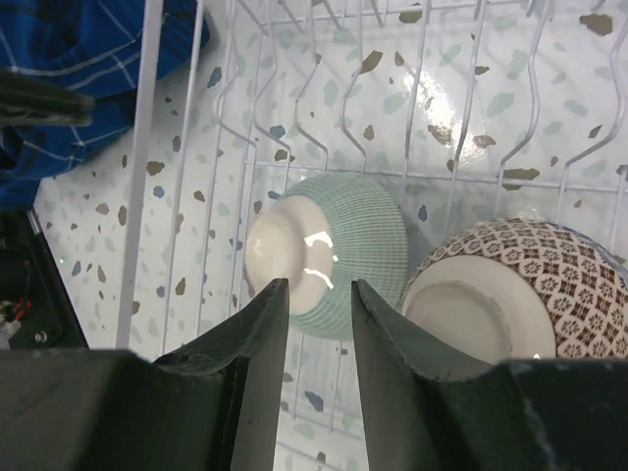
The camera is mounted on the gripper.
Input: How deep is the bowl at x=335, y=231 relative to the fingertips, in the gripper's pointing direction?
Output: About 5.5 centimetres, forward only.
